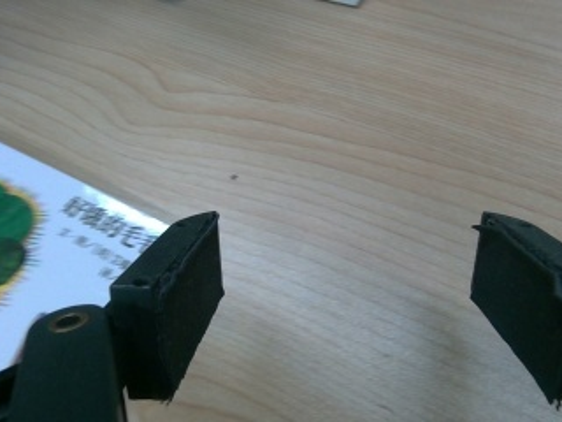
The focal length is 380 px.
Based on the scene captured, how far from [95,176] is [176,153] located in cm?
3.6

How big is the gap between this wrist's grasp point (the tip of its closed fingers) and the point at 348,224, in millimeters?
32

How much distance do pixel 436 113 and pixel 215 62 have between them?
0.376 feet

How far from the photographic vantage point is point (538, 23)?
18.0 centimetres

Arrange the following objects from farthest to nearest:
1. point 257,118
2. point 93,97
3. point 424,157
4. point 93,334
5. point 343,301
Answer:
point 93,97 > point 257,118 > point 424,157 > point 343,301 > point 93,334

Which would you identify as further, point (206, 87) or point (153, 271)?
point (206, 87)

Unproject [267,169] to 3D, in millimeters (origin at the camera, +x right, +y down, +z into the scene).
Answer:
(-5, -17, 161)

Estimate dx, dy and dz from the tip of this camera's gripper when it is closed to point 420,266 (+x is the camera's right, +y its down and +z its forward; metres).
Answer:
(0.030, 0.013, 0.019)

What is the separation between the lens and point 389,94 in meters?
0.17

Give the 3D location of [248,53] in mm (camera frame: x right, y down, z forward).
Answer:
(-17, -82, 201)

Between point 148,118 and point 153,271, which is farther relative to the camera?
point 148,118

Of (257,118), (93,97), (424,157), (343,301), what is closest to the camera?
(343,301)

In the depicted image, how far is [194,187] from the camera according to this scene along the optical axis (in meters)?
0.16

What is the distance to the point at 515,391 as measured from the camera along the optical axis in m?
0.11

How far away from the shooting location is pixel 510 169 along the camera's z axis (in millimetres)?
142

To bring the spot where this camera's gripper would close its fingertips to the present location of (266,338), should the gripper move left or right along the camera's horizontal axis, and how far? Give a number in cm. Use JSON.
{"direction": "left", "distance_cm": 2.4}

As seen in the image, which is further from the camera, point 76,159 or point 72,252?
point 76,159

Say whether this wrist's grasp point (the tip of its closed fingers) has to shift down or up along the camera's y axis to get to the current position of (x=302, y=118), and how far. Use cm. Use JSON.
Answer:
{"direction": "up", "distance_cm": 4.8}

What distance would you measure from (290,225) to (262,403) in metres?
0.06

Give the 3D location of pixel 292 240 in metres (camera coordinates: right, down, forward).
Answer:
(0.005, 0.011, 0.143)

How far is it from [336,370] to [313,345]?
10 millimetres

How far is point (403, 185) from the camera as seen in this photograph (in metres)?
0.15

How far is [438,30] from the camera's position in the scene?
18.8 centimetres

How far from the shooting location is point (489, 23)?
0.18m

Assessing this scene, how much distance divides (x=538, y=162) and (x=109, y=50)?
0.22 metres

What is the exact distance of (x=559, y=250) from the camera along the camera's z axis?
0.227 ft

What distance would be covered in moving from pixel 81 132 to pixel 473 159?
0.18 metres
